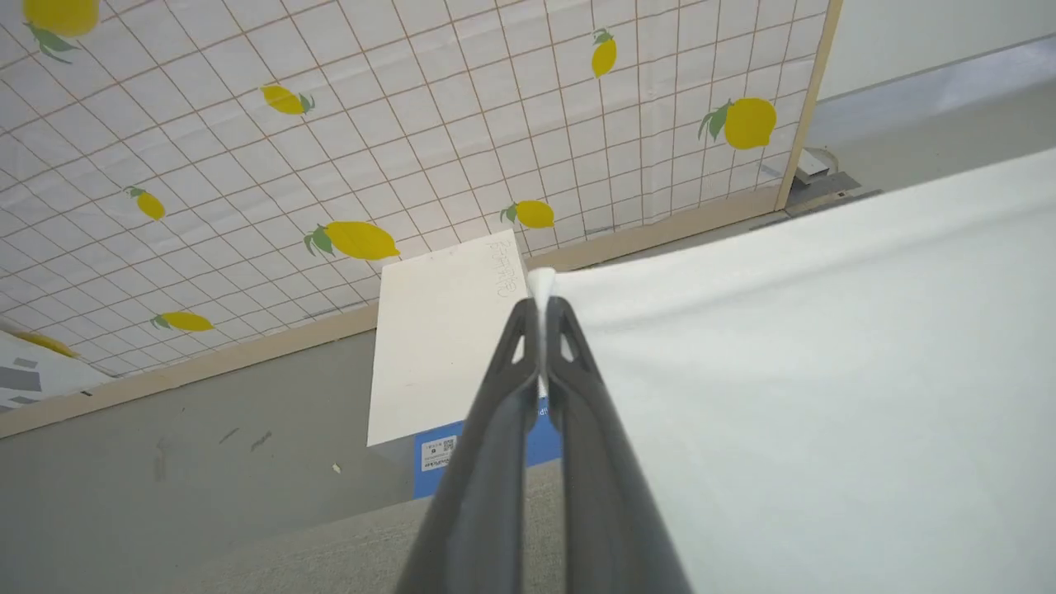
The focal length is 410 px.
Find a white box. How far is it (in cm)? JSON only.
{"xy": [437, 346], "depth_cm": 53.5}
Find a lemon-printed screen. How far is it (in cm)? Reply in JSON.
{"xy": [413, 124], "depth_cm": 49.8}
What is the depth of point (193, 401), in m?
0.78
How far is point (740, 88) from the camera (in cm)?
54.2
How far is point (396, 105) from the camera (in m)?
0.48
